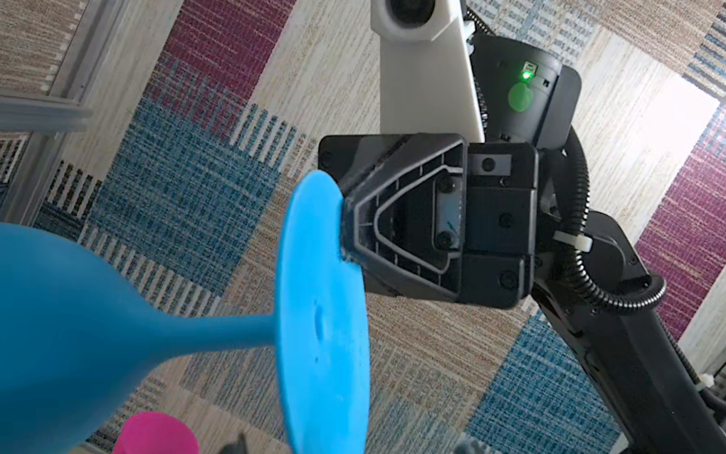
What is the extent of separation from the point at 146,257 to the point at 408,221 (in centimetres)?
58.2

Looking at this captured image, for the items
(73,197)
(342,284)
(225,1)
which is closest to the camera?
(342,284)

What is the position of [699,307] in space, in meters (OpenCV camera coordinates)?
(0.484, 0.105, 0.712)

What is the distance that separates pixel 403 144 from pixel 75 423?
0.141m

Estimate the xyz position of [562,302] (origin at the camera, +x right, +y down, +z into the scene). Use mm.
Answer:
(123, 42, 303)

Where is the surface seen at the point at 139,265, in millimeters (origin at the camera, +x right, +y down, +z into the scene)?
(-322, 49, 683)

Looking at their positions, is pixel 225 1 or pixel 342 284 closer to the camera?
pixel 342 284

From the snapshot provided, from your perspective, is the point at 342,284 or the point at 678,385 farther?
the point at 678,385

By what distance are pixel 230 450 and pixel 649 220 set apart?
0.729 m

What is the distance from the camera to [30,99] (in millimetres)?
507

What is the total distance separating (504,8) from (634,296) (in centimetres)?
43.8

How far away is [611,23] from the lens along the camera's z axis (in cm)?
62.2

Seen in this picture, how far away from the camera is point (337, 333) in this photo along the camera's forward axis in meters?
0.134

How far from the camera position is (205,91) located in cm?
63.7

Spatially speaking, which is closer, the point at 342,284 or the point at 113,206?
the point at 342,284

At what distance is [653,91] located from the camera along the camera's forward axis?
64.3 cm

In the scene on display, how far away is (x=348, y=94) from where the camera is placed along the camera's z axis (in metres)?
0.638

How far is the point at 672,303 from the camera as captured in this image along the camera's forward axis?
2.323 ft

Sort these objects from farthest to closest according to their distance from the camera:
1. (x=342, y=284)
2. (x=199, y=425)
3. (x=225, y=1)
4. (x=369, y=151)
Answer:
(x=199, y=425) → (x=225, y=1) → (x=369, y=151) → (x=342, y=284)

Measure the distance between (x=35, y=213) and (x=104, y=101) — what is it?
0.594ft

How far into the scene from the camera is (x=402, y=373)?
714 millimetres

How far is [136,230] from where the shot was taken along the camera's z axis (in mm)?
673

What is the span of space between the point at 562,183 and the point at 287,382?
0.797ft
